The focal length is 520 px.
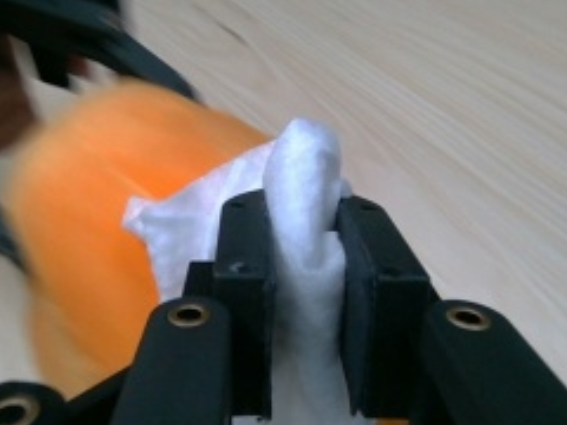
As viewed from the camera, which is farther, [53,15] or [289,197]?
[53,15]

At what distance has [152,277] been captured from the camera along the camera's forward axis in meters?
0.102

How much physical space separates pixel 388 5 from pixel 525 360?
40.4 cm

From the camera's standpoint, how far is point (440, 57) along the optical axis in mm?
358

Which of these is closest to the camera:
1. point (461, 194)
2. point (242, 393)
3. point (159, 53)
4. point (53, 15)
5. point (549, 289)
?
point (242, 393)

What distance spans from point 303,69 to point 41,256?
28.9 cm

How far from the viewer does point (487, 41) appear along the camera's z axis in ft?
1.196

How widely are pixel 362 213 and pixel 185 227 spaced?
0.036 m

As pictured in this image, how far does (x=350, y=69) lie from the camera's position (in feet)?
1.179

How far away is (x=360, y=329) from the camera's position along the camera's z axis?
79 millimetres

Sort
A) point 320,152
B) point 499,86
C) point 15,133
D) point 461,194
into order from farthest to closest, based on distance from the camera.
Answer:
1. point 499,86
2. point 461,194
3. point 15,133
4. point 320,152

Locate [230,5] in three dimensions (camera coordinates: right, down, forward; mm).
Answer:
(-48, -184, 447)

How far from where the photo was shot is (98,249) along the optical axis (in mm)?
104

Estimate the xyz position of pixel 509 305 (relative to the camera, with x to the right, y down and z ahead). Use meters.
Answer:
(0.095, 0.039, 0.226)

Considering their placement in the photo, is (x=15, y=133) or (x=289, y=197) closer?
(x=289, y=197)

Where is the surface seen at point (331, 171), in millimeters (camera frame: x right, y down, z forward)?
(9, -8, 98)

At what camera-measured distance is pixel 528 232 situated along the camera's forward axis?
25.1cm

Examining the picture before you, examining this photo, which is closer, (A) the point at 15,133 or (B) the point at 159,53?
(A) the point at 15,133

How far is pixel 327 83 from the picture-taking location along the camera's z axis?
1.151 ft

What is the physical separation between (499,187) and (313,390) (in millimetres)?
216

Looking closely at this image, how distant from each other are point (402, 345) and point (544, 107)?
283 mm

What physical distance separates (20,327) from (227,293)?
213 millimetres

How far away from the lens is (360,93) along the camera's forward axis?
34.0 cm
